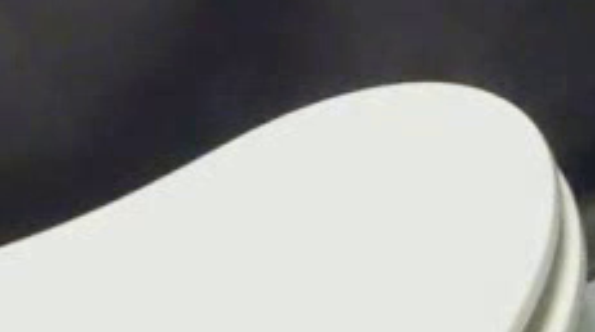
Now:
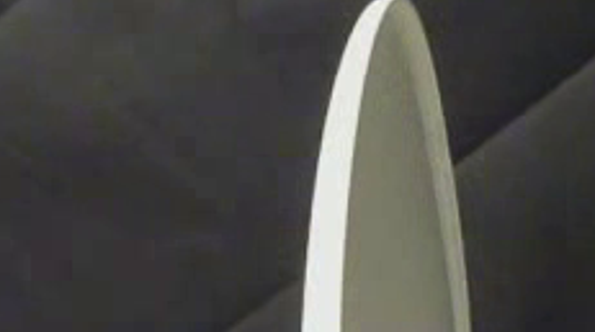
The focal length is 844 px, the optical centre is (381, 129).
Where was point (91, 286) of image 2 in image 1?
out of view
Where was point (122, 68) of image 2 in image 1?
out of view
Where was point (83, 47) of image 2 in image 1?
out of view
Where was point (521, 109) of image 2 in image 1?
out of view
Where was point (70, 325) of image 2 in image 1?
out of view
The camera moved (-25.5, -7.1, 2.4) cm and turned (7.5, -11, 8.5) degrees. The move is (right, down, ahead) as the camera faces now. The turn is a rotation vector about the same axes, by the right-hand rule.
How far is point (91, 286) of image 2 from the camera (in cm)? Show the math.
Same point in image 1: out of view, so can't triangulate
Depth ≈ 71.2 cm
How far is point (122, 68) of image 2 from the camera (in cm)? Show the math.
Same point in image 1: out of view, so can't triangulate
Depth ≈ 67.7 cm
